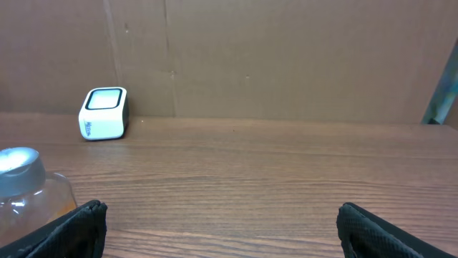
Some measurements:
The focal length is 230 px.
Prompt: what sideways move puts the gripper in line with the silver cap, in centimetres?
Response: 14.7 centimetres to the left.

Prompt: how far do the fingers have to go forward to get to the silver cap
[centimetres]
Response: Approx. 6.4 centimetres.

